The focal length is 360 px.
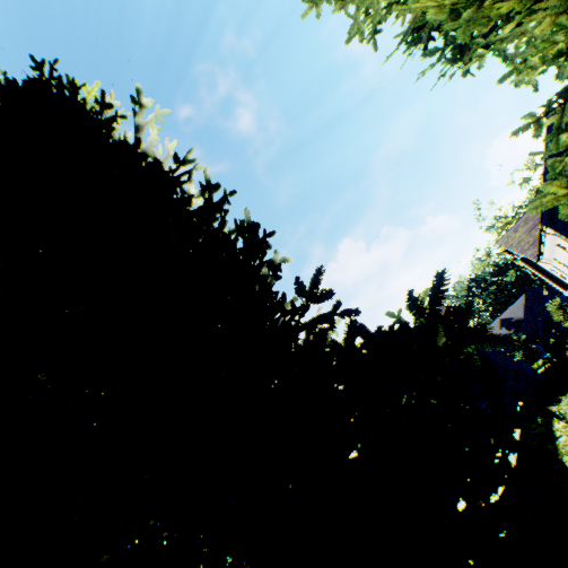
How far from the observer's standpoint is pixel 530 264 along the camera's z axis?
35653mm

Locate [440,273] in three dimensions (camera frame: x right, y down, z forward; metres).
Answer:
(1.12, -0.06, 2.67)

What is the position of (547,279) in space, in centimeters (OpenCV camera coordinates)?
(2408, -21, 3477)

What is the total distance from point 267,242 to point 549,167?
3693mm

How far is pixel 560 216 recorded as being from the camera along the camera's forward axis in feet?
12.4

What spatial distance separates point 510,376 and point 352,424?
28.2 m

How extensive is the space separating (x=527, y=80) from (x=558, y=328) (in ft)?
282

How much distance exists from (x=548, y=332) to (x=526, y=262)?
48.8 meters

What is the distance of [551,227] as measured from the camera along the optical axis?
22.9m

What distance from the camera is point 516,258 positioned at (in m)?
36.9

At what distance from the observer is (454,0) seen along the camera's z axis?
364 centimetres

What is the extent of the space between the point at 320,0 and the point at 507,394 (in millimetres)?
28035

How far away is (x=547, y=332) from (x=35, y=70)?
290 ft

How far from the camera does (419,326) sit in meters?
2.68

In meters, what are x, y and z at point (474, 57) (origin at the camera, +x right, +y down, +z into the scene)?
(2.13, -2.52, 4.37)

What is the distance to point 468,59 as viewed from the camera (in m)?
5.26

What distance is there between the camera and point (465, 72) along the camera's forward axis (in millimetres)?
5469

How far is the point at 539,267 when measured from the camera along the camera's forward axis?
35.2 meters
